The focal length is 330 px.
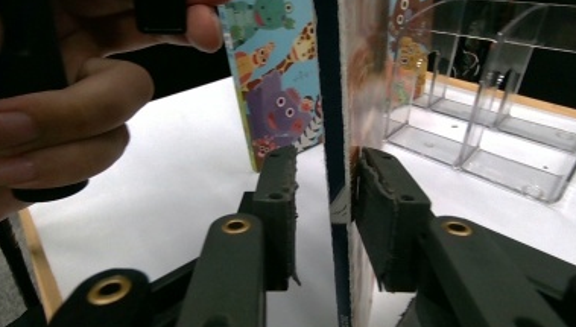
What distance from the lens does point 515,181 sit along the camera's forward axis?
0.28m

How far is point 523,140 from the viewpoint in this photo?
34.0 cm

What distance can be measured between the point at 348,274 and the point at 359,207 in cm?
1.9

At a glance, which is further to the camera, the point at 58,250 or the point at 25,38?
the point at 58,250

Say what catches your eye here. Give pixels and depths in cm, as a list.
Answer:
- purple book [341, 171]: 7.8 cm

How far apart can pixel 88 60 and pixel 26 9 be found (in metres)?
0.03

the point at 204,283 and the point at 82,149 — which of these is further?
the point at 82,149

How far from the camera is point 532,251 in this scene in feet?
0.24

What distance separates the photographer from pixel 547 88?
1494 mm

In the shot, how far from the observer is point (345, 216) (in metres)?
0.08

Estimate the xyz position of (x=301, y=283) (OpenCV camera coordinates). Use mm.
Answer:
(9, 79, 216)

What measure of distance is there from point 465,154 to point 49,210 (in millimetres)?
373

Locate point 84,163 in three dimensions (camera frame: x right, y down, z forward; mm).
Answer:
(-79, 0, 130)

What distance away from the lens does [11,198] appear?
0.14m

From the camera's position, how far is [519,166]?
30.0cm

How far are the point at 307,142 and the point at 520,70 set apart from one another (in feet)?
0.75

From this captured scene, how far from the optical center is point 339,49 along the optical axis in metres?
0.07
